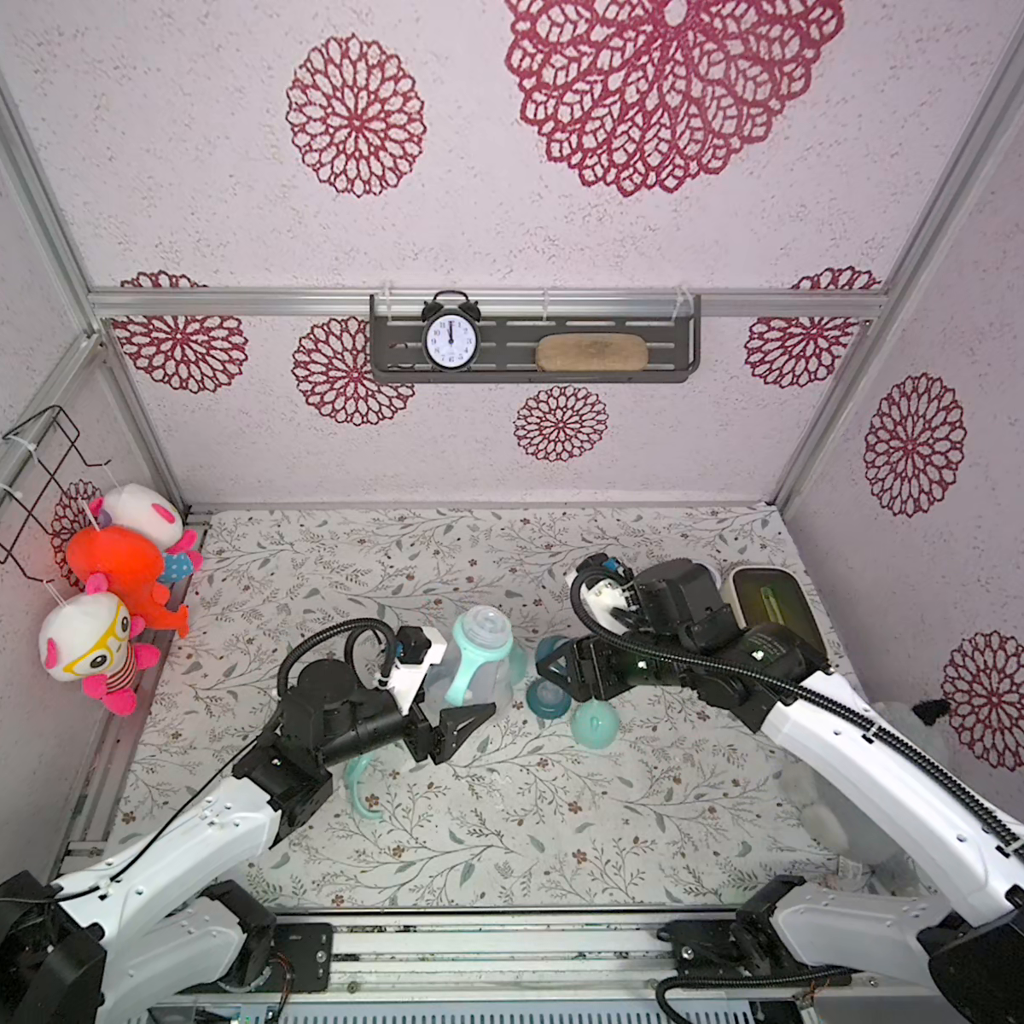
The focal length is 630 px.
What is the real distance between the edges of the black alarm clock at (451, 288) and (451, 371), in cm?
12.6
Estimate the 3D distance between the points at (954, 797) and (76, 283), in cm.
114.3
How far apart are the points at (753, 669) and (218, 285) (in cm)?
88.2
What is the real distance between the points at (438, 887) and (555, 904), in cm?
15.0
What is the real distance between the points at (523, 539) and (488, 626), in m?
0.531
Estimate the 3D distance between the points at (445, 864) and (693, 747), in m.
0.397
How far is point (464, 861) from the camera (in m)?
0.832
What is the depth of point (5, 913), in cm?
42.2
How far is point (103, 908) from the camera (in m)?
0.443
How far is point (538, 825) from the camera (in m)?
0.858
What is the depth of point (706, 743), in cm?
93.3
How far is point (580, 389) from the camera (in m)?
1.099
